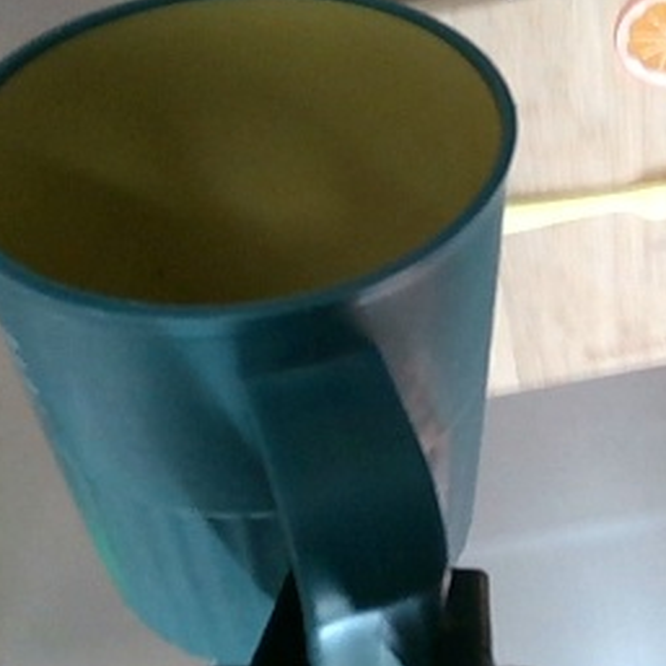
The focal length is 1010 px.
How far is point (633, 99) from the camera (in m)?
0.55
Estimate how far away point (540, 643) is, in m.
1.15
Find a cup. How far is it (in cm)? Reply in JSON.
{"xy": [221, 198], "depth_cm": 18.3}
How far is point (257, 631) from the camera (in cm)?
15.2
